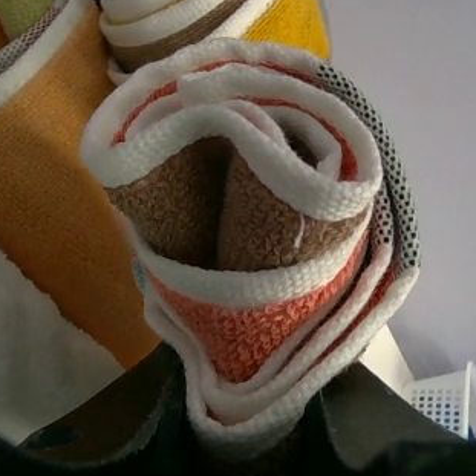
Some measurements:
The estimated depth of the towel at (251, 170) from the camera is 8.4 centimetres.
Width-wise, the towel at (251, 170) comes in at 4.6 centimetres.
